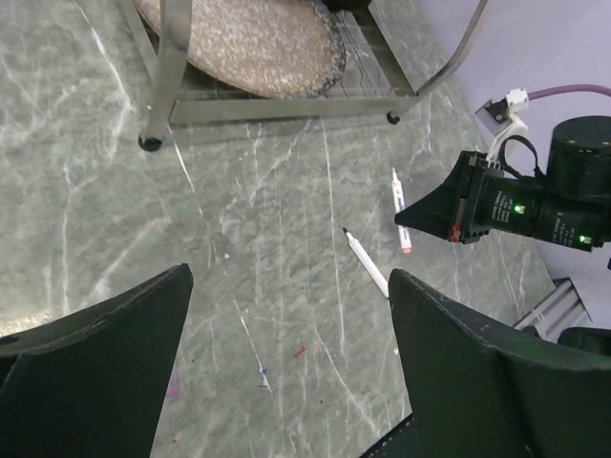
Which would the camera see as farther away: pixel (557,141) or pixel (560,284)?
pixel (560,284)
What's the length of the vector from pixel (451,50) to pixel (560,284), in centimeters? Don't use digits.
fifty-three centimetres
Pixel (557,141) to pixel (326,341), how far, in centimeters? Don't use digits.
thirty centimetres
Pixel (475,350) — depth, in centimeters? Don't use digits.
seven centimetres
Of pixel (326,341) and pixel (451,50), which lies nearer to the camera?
pixel (326,341)
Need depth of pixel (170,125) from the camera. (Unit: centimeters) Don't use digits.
forty-one centimetres
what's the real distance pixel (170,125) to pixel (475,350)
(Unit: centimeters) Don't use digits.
forty-one centimetres
